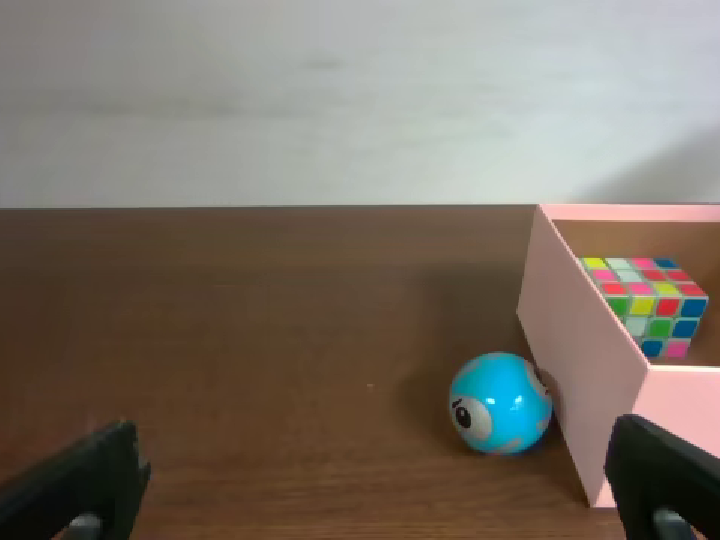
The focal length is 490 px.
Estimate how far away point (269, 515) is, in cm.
25.8
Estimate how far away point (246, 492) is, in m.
0.270
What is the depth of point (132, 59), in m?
0.528
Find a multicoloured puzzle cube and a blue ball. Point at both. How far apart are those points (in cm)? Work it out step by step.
Multicoloured puzzle cube: pixel (657, 300), depth ~ 34.2 cm
Blue ball: pixel (501, 404), depth ~ 26.4 cm
Difference in the image plane ~ 14.0 cm
Depth difference = 34.2 - 26.4 = 7.8 cm
Total distance = sqrt(difference in the image plane**2 + depth difference**2) = sqrt(14.0**2 + 7.8**2) = 16.0 cm
